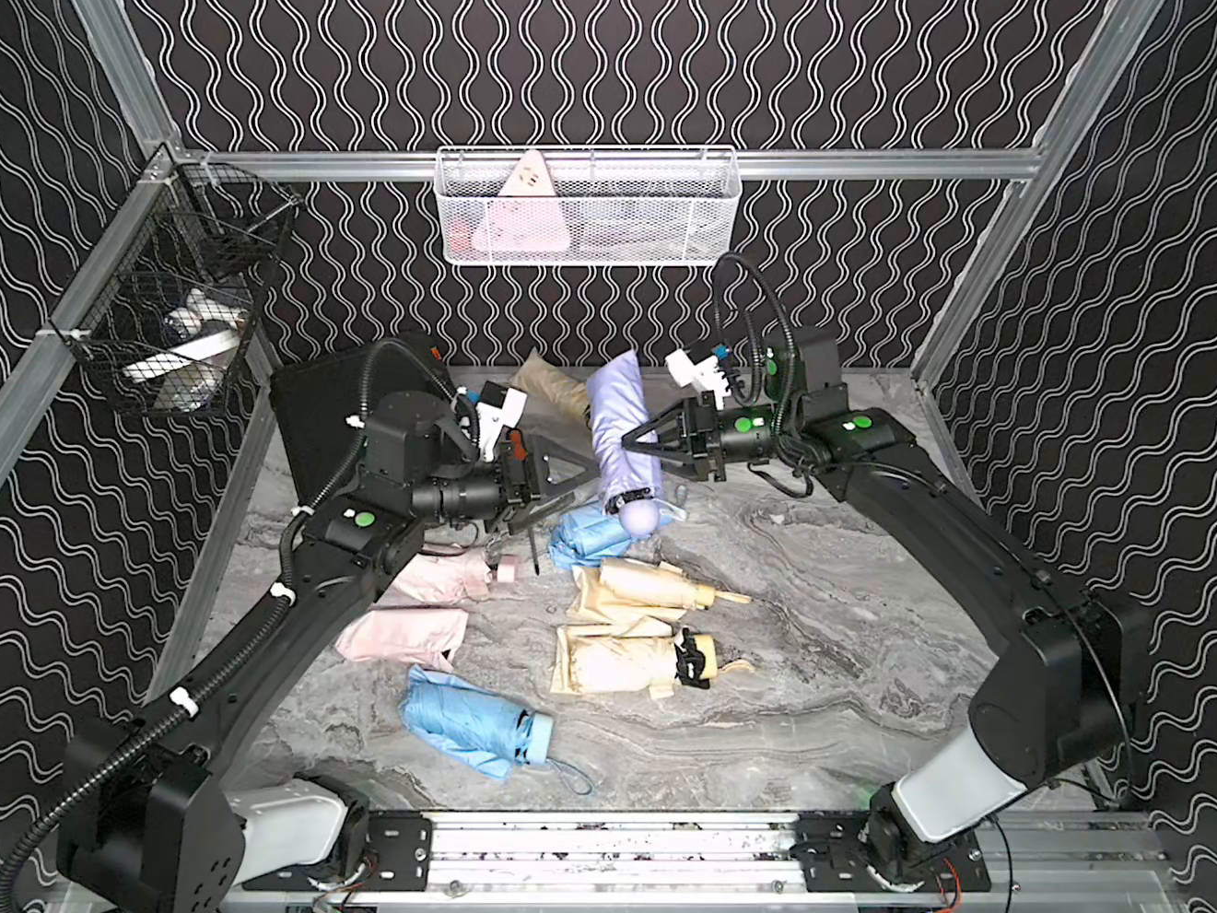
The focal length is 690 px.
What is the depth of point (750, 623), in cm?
93.7
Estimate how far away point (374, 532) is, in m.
0.563
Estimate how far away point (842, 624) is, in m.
0.928
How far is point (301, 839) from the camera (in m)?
0.597
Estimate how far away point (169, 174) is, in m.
0.914
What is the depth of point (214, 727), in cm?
42.6
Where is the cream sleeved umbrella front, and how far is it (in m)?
(623, 590), 0.919 m
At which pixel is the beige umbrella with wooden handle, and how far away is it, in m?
(593, 659), 0.858 m
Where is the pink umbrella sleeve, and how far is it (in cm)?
(421, 637), 87.4 cm
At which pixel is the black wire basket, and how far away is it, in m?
(163, 321), 0.857 m
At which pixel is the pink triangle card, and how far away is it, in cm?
(525, 216), 88.3 cm
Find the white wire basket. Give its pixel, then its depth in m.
(654, 220), 0.970 m
